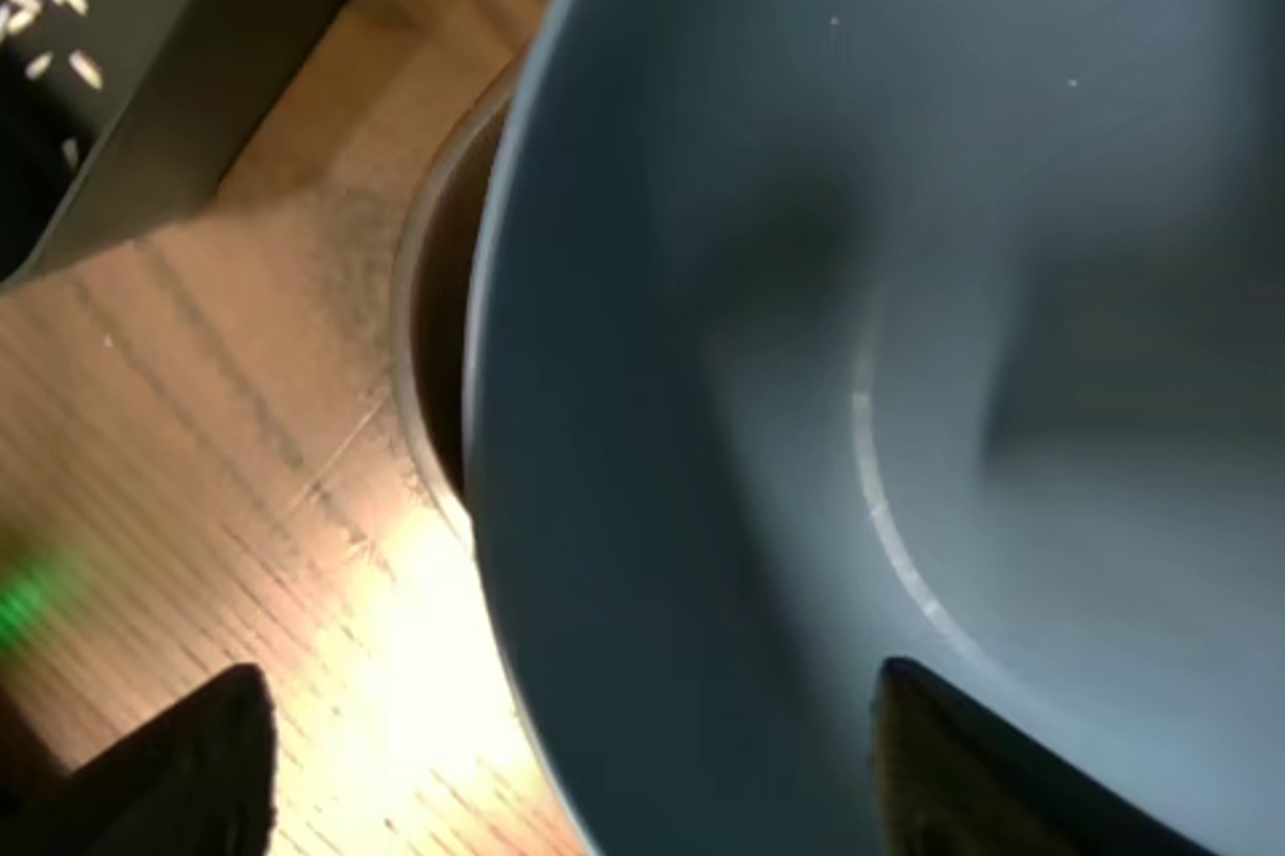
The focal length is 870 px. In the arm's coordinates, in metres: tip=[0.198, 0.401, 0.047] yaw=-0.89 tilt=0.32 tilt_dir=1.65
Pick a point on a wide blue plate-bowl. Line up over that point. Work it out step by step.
Wide blue plate-bowl: pixel (945, 366)
Spot straight below the gripper: (570, 696)
Gap right in the picture ≈ 0.043 m
Gap up in the picture ≈ 0.034 m
Picture right, in the arm's axes = (cos(yaw), sin(yaw)) = (cos(-0.89), sin(-0.89)) = (0.629, -0.777)
Picture up, in the arm's axes = (-sin(yaw), cos(yaw)) = (0.777, 0.629)
Move = gap right × picture right + gap up × picture up = 0.043 × (0.629, -0.777) + 0.034 × (0.777, 0.629) = (0.053, -0.012) m
New position = tip + move = (0.198, 0.401) + (0.053, -0.012) = (0.251, 0.389) m
Length of the move = √(0.053² + (-0.012)²) = 0.054 m
Lined up already (within 0.02 m)? 0.054 ≥ 0.02, so no
